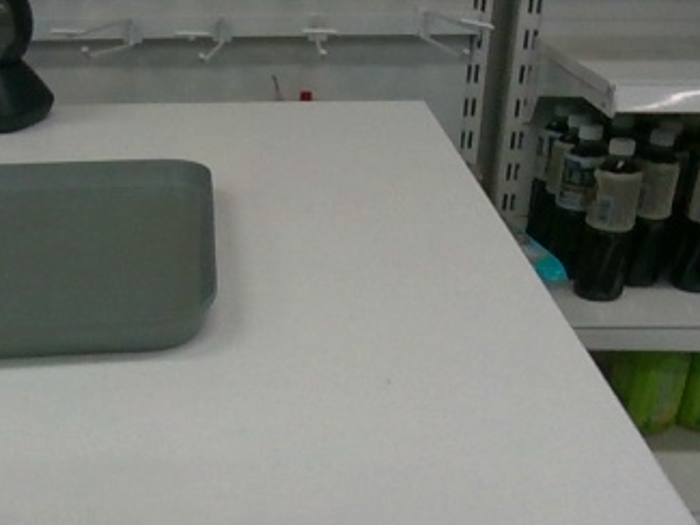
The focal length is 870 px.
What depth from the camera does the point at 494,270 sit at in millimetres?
516

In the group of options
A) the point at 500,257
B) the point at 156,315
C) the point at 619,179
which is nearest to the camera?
the point at 156,315

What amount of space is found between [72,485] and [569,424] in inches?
8.05

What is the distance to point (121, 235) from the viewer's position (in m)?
0.54

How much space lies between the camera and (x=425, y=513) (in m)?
0.31

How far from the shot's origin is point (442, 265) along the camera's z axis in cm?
51.8

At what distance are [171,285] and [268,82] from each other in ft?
2.88

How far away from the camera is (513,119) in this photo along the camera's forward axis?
1.36 meters

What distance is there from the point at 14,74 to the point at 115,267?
1.157 ft

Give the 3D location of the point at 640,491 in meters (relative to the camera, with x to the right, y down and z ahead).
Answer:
(0.109, 0.086, 0.323)

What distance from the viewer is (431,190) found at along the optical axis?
64.2cm

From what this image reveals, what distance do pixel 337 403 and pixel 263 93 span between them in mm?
998

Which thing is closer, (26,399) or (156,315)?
(26,399)

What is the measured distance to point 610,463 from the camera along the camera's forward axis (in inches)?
13.36

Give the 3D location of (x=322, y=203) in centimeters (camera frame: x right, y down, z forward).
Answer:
(-2.0, -4.0, 61.3)

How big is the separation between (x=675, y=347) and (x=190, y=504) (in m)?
0.95

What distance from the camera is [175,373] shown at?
0.39 m

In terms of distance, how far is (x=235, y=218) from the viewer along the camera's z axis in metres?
0.58

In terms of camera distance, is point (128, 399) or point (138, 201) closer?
point (128, 399)

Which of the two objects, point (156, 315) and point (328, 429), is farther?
point (156, 315)

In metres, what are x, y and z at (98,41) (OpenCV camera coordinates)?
(-0.364, -0.317, 1.263)

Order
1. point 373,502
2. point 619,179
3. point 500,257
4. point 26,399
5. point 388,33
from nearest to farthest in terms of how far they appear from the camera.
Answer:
point 373,502
point 26,399
point 500,257
point 619,179
point 388,33

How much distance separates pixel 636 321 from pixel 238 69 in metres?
0.66
